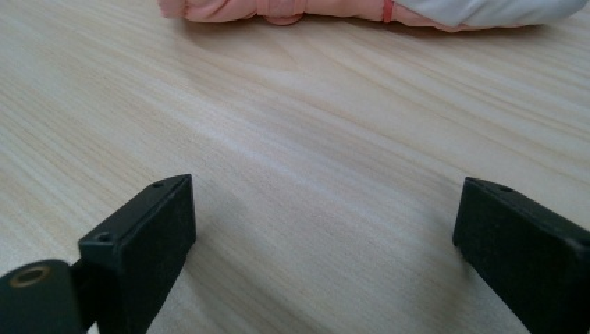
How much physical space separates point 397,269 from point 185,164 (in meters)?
0.082

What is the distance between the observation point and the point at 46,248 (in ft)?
0.323

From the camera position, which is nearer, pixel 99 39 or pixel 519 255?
pixel 519 255

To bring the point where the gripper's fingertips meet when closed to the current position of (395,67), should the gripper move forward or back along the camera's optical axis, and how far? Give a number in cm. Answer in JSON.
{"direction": "forward", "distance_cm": 2.3}

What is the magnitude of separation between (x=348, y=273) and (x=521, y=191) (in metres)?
0.070

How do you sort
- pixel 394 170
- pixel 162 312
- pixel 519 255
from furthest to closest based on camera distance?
pixel 394 170 > pixel 162 312 > pixel 519 255

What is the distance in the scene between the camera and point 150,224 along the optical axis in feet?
0.204

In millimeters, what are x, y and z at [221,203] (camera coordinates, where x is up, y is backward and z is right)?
(-13, -106, -25)

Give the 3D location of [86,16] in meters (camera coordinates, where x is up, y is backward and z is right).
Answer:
(0.077, -0.152, -0.105)

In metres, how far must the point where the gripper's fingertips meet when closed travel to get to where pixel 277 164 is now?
0.018

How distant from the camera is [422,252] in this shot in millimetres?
97

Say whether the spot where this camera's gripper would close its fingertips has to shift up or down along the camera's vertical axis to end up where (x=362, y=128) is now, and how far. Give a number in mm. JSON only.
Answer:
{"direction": "up", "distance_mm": 24}

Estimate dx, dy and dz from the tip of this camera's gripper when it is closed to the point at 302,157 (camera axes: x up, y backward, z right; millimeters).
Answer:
(12, -2, -6)

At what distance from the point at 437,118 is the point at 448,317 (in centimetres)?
7.3

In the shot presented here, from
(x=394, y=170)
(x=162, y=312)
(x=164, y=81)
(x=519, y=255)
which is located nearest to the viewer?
(x=519, y=255)

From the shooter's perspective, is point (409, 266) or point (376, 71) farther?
point (376, 71)

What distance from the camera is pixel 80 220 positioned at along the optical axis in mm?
103

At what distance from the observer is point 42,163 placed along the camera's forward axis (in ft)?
0.371

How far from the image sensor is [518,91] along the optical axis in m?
0.128

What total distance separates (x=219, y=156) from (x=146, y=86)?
50 millimetres

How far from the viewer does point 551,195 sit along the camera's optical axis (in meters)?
0.106

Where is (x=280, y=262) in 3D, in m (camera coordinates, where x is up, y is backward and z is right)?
(-0.030, -0.096, -0.004)

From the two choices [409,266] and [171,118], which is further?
[171,118]

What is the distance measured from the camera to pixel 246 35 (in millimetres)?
145

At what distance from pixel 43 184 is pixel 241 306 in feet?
0.280

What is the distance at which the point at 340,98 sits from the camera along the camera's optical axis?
0.417ft
